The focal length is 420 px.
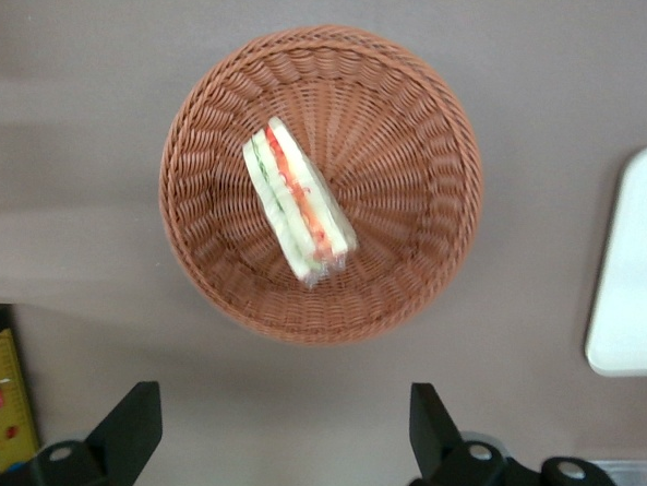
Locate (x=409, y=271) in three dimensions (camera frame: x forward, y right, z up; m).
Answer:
(0.436, 0.089, -0.029)

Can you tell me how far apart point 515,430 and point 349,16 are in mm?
524

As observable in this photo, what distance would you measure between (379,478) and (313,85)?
499 mm

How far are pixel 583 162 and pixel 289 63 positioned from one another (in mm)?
312

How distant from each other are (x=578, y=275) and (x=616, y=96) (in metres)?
0.189

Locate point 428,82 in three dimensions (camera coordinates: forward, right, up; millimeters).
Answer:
(353, 86, 133)

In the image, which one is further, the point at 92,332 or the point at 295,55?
the point at 92,332

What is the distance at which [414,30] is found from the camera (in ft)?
1.297

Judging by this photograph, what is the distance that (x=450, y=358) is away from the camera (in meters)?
0.506

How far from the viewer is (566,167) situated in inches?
17.23

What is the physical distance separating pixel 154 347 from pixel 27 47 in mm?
329

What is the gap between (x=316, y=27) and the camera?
34.0cm

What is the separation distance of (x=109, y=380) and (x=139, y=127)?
30.4 cm

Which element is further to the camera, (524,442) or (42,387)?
(524,442)

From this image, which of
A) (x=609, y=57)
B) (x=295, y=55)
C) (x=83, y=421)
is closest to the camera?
(x=295, y=55)

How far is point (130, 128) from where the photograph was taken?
0.416 m

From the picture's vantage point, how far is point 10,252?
45.3 centimetres

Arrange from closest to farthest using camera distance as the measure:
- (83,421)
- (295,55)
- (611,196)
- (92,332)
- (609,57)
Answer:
(295,55), (609,57), (611,196), (92,332), (83,421)

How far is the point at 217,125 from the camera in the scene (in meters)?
0.393

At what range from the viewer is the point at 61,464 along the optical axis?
3.84 inches

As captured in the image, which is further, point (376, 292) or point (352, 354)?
point (352, 354)

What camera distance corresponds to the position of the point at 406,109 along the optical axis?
393 mm

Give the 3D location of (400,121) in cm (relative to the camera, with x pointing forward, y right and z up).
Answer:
(40.7, 7.4, 11.6)
